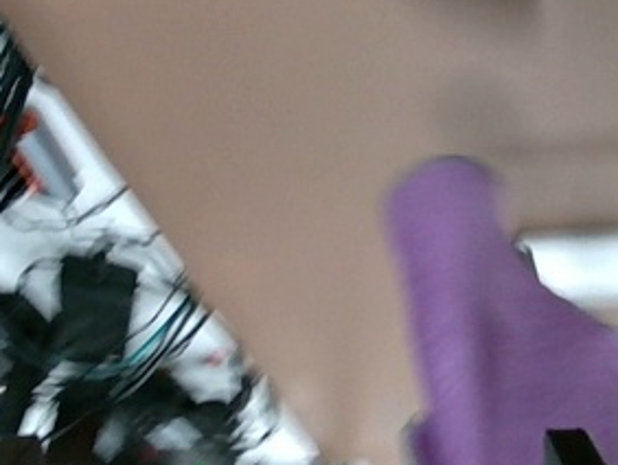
How far is the point at (395, 40) from me, looking through this camera?
1) 18.4 cm 2) 31.2 cm 3) 53.1 cm 4) 10.8 cm
3
Which one is closer up, the point at (178, 455) or the point at (612, 389)?
1) the point at (178, 455) 2) the point at (612, 389)
2
How much distance separates the camera from the towel at (500, 404)?
1) 18.6 cm 2) 30.8 cm
2
Please estimate how far the point at (207, 411) lies from the towel at (500, 404).
1) 145.5 cm 2) 39.9 cm 3) 76.2 cm 4) 20.9 cm
3
What's the camera's distance to the point at (424, 84)?
1) 15.1 cm 2) 29.2 cm 3) 56.2 cm
3
